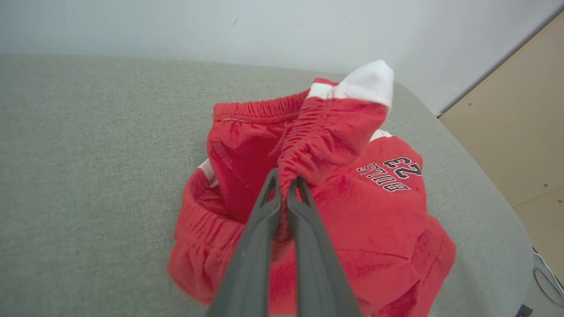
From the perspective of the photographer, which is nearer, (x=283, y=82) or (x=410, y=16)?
(x=283, y=82)

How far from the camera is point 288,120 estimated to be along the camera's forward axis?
0.147 m

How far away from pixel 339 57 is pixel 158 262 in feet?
1.941

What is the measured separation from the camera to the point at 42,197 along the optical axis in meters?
0.128

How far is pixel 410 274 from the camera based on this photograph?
0.536 ft

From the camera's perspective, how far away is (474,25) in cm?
67.2

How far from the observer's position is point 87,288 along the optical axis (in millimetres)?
112

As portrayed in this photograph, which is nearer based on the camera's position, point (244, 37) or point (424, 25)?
point (244, 37)

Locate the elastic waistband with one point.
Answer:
(308, 132)

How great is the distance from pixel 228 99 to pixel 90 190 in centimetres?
15.8

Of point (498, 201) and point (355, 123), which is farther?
point (498, 201)

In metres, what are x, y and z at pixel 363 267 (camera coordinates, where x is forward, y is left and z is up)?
(0.153, -0.059, -0.084)

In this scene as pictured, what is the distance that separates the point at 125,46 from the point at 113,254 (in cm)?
36.6

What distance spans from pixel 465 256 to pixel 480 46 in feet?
3.045

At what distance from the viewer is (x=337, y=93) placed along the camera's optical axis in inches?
4.51

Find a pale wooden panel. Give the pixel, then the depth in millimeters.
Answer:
[515,118], 836 millimeters

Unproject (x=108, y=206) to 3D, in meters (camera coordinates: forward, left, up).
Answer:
(0.139, 0.115, -0.037)

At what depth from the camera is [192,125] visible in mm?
208

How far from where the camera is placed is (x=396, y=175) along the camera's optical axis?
0.712 ft
